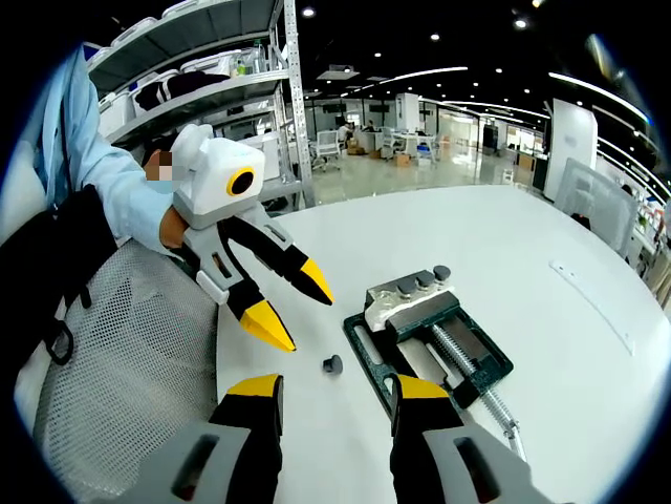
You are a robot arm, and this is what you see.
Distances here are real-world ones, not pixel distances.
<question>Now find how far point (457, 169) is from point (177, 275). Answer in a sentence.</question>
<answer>Measured in 3D, the distance from point (177, 275) to point (457, 169) is 188.0 inches.</answer>
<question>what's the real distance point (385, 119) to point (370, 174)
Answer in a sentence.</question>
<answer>A string stretched from point (385, 119) to point (370, 174) would measure 108.9 inches.</answer>
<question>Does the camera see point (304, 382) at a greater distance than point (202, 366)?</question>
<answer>nope</answer>
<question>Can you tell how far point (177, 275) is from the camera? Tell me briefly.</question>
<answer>Point (177, 275) sits 9.7 inches from the camera.</answer>
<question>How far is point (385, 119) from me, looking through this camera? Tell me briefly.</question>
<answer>Along the camera's viewing axis, point (385, 119) is 190.6 inches out.</answer>
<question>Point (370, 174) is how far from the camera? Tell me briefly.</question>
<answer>The depth of point (370, 174) is 140.1 inches.</answer>
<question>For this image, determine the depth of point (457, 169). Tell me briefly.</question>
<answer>Measured from the camera, point (457, 169) is 145.6 inches away.</answer>
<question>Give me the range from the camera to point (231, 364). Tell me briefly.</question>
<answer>In camera coordinates, point (231, 364) has a depth of 8.0 inches.</answer>
